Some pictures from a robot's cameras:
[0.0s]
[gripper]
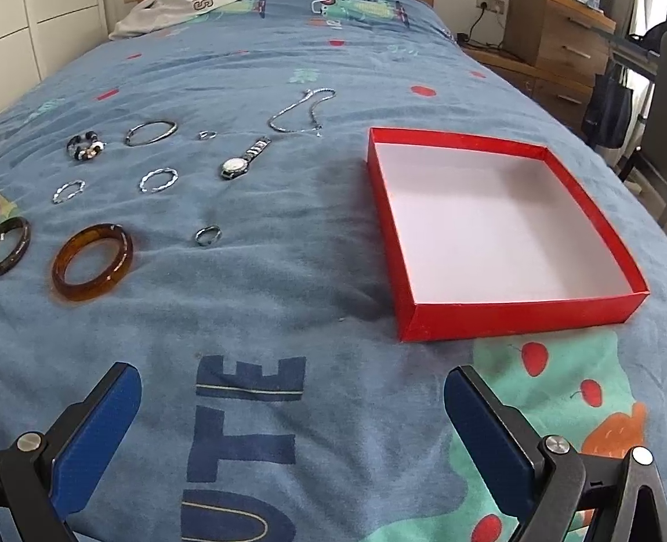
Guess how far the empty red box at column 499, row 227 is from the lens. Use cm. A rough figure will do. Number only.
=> 29
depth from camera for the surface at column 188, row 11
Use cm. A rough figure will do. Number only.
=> 108
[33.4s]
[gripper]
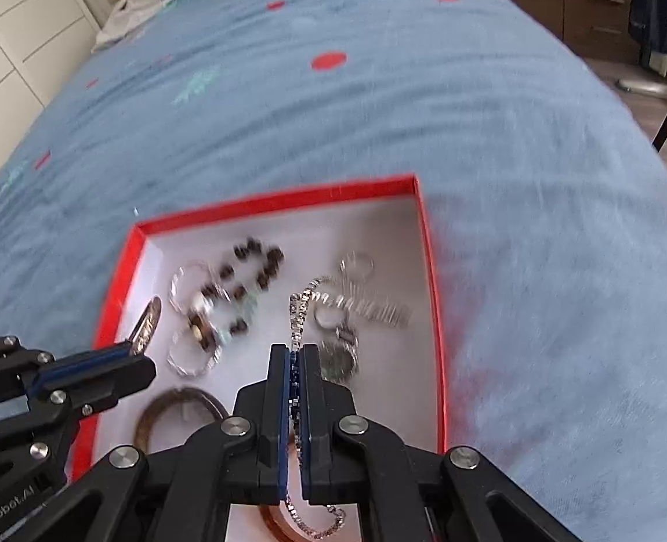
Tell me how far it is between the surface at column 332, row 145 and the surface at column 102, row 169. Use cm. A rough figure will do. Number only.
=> 31
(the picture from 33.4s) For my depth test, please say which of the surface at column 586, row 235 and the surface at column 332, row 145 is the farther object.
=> surface at column 332, row 145
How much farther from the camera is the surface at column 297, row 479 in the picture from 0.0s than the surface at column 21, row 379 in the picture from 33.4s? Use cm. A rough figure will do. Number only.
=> 5
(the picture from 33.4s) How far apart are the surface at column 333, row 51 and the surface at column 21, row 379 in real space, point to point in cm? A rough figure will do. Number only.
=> 45
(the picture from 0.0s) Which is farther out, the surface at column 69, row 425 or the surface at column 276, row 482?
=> surface at column 276, row 482
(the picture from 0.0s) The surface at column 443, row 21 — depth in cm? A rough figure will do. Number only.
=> 152
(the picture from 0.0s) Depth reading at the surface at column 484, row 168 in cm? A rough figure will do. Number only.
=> 35
